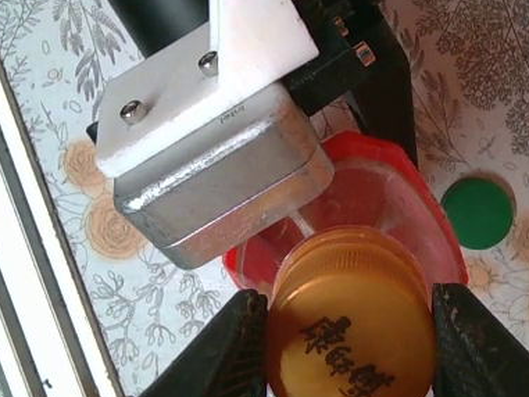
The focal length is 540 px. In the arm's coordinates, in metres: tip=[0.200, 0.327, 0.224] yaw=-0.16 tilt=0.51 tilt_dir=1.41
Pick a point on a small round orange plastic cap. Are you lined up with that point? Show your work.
Small round orange plastic cap: at (350, 357)
Where the gripper would land: (349, 313)
Offset right in the picture: about 0.000 m
Offset up in the picture: about -0.005 m
Picture right, in the arm's axes = (cos(yaw), sin(yaw)) = (cos(-0.16), sin(-0.16)) = (0.987, -0.159)
Picture up, in the arm's axes = (-sin(yaw), cos(yaw)) = (0.159, 0.987)
Move = offset right * picture right + offset up * picture up = 0.000 * (0.987, -0.159) + (-0.005) * (0.159, 0.987) = (-0.001, -0.005) m
New position = tip + move = (0.200, 0.327) + (-0.001, -0.005) = (0.199, 0.322) m
Distance to move = sqrt((-0.001)^2 + (-0.005)^2) = 0.005 m
Lined up (within 0.02 m)? 0.005 < 0.02, so yes
